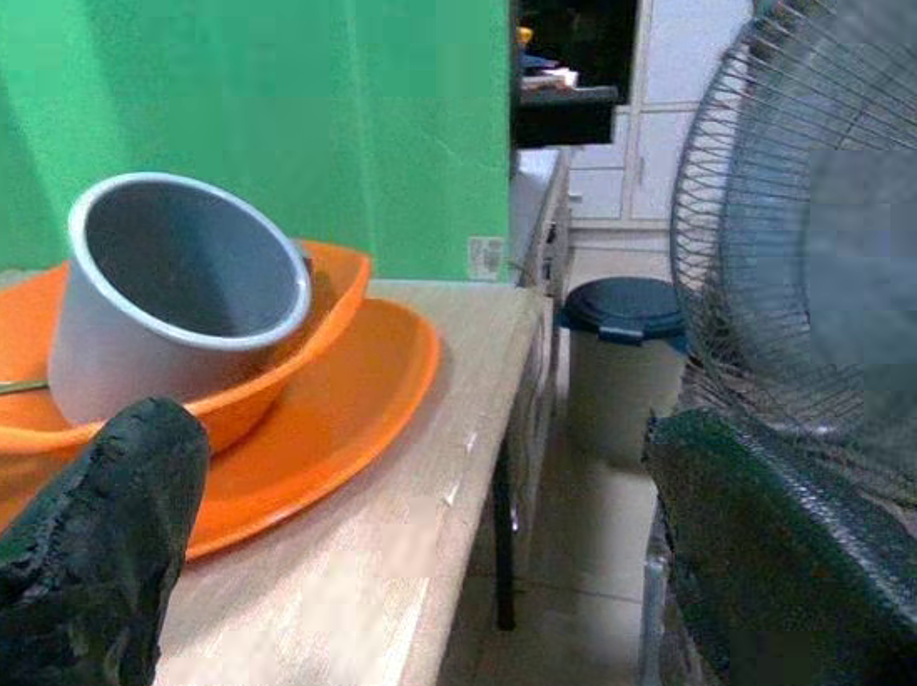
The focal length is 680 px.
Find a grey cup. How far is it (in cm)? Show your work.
Location: (187, 282)
Endpoints: (62, 308), (302, 256)
Apparent span = sqrt((302 - 62)**2 + (308 - 256)**2) = 246 px
Actual span ~ 8.9 cm
Depth = focal length * actual span / apparent span = 680 * 8.9 / 246 = 24.6 cm
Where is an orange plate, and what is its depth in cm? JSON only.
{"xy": [346, 406], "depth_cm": 28.6}
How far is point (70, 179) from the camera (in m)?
0.469
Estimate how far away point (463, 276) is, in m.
0.409
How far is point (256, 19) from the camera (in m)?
0.373
